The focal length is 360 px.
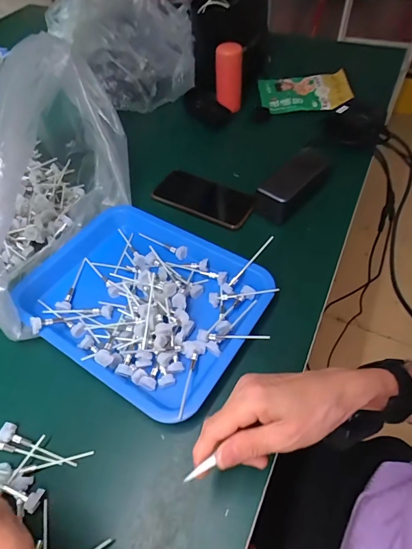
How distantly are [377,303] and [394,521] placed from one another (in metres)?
1.05

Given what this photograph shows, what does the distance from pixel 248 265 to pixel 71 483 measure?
12.13 inches

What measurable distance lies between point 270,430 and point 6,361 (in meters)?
0.33

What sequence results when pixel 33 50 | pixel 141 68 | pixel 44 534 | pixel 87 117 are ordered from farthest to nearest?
pixel 141 68 → pixel 87 117 → pixel 33 50 → pixel 44 534

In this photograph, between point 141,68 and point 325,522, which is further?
point 141,68

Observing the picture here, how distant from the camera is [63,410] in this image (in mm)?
394

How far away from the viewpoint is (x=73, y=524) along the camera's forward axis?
1.087 ft

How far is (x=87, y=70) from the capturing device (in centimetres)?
53.6

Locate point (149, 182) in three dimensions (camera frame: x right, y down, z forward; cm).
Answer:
(-10.7, -17.3, 68.6)

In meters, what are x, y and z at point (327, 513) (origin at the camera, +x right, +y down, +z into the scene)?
(0.172, 0.337, 0.512)

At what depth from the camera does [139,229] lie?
1.797 feet

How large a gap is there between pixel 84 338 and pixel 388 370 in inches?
13.00

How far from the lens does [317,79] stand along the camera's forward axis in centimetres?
82.7

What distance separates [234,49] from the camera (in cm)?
67.9

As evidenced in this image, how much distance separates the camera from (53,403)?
0.40 m

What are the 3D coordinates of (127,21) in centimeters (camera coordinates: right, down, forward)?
(-16.4, -53.1, 76.1)

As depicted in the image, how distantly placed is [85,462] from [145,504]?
0.242ft

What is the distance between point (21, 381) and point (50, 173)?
1.214ft

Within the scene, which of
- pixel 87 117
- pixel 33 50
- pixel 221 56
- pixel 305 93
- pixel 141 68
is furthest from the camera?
pixel 305 93

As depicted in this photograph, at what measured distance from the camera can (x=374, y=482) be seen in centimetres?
44.2

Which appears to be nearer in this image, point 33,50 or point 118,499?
point 118,499

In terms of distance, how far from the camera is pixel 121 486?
13.82 inches

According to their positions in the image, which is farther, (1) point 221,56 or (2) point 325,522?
(1) point 221,56
